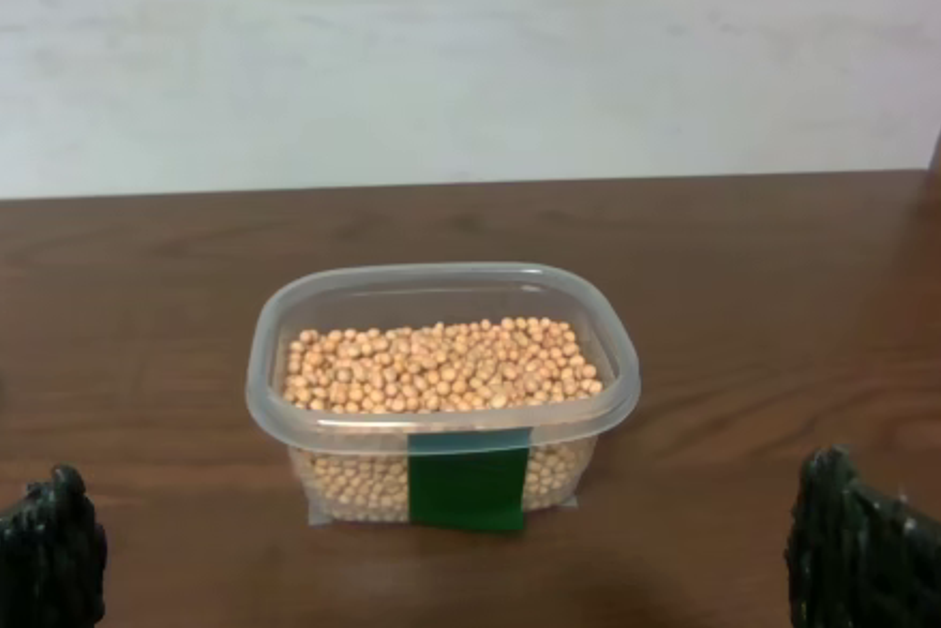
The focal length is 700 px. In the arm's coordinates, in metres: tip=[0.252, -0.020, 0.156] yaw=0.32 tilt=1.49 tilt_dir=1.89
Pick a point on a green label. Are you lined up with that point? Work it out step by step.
Green label: at (464, 489)
Going straight down, the gripper lands: below the picture
Gap right in the picture ≈ 0.011 m
Gap up in the picture ≈ 0.142 m
Picture right, in the arm's axes = (cos(yaw), sin(yaw)) = (cos(0.32), sin(0.32)) = (0.949, 0.315)
Picture up, in the arm's axes = (-sin(yaw), cos(yaw)) = (-0.315, 0.949)
Move = gap right * picture right + gap up * picture up = 0.011 * (0.949, 0.315) + 0.142 * (-0.315, 0.949) = (-0.034, 0.138) m
Goal = tip + move = (0.252, -0.020) + (-0.034, 0.138) = (0.218, 0.118) m
Length of the move = sqrt((-0.034)^2 + 0.138^2) = 0.142 m
Lined up (within 0.02 m)? 0.142 >= 0.02, so no
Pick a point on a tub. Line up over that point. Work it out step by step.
Tub: at (442, 395)
Going straight down, the gripper lands: below the picture
Gap right in the picture ≈ 0.003 m
Gap up in the picture ≈ 0.163 m
Picture right, in the arm's axes = (cos(yaw), sin(yaw)) = (cos(0.32), sin(0.32)) = (0.949, 0.315)
Picture up, in the arm's axes = (-sin(yaw), cos(yaw)) = (-0.315, 0.949)
Move = gap right * picture right + gap up * picture up = 0.003 * (0.949, 0.315) + 0.163 * (-0.315, 0.949) = (-0.048, 0.156) m
Goal = tip + move = (0.252, -0.020) + (-0.048, 0.156) = (0.204, 0.136) m
Length of the move = sqrt((-0.048)^2 + 0.156^2) = 0.163 m
Already lined up (within 0.02 m)? 0.163 >= 0.02, so no
